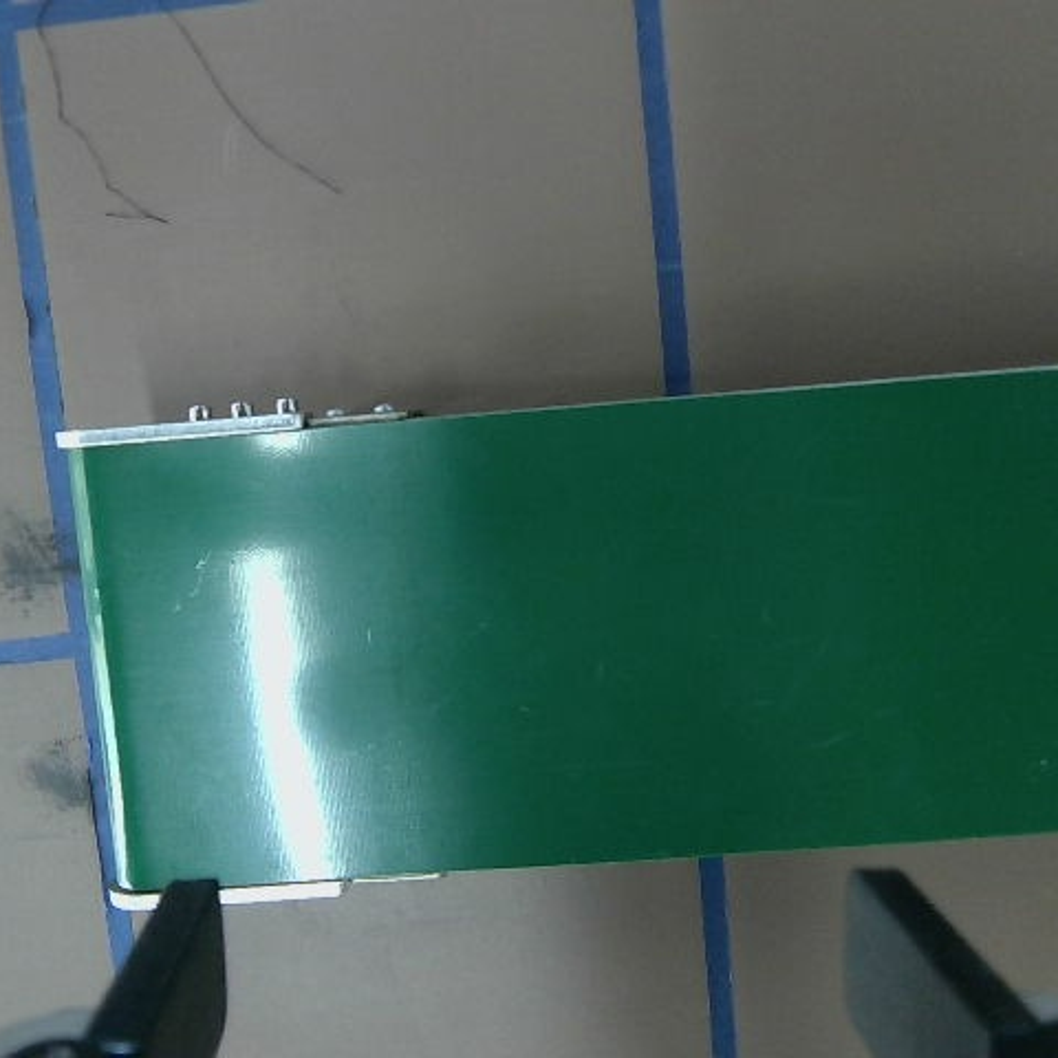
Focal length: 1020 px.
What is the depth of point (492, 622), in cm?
33.1
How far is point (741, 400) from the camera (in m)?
0.322
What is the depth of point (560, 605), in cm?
33.0
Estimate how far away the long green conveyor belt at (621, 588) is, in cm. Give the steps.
Real size ≈ 14.7 cm
Edge pixels: (607, 406), (642, 856)
Size in the image = sqrt((642 - 607)^2 + (856 - 406)^2) = 451 px
Distance = focal length * real size / size in the image = 1020 * 14.7 / 451 = 33.2 cm
